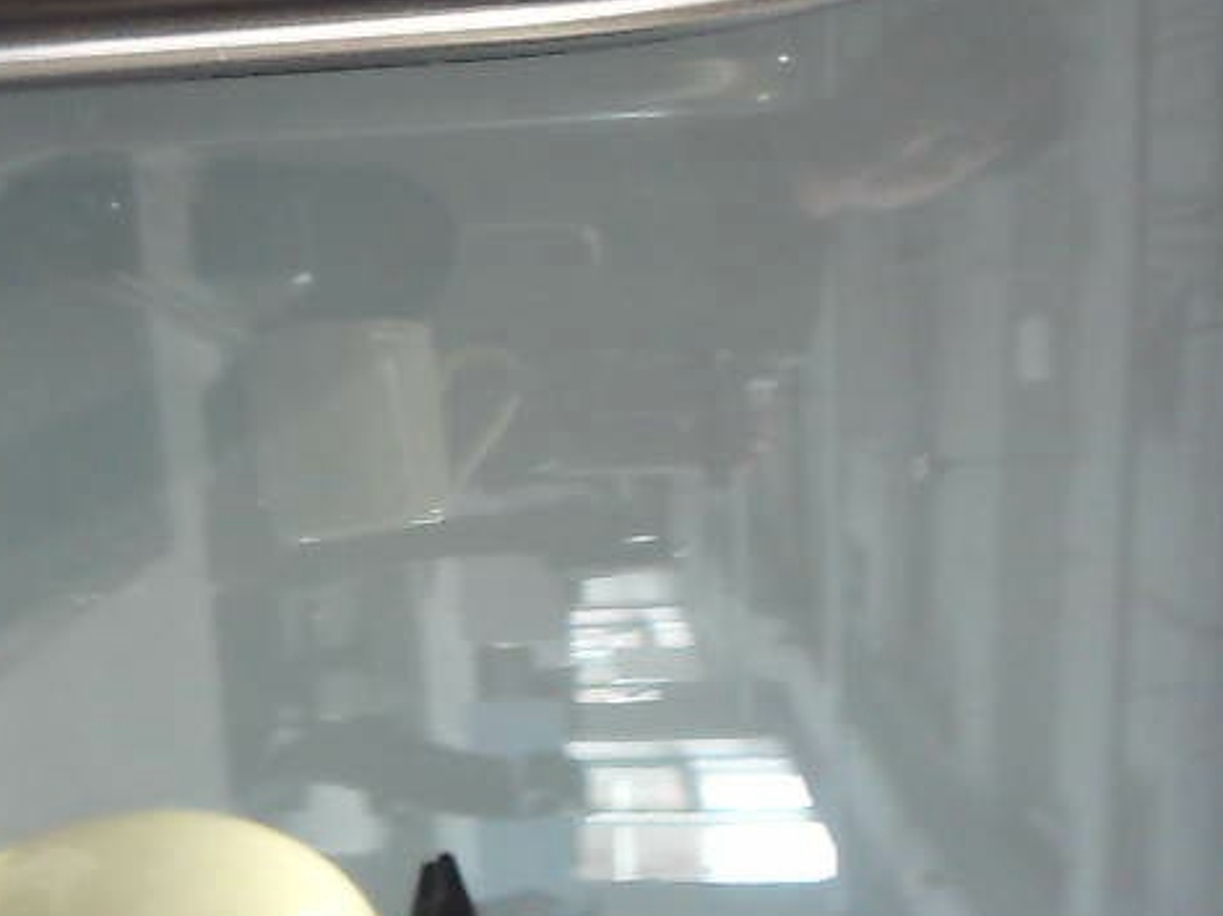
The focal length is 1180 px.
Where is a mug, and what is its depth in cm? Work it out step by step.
Location: (347, 399)
Edges: (252, 439), (518, 406)
Size in pixels = sqrt((518 - 252)^2 + (439 - 406)^2) = 268 px
Actual size: about 7.5 cm
Distance = focal length * actual size / size in pixels = 1180 * 7.5 / 268 = 33.0 cm
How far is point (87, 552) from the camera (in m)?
0.34
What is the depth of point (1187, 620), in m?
0.33
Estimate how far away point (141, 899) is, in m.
0.07
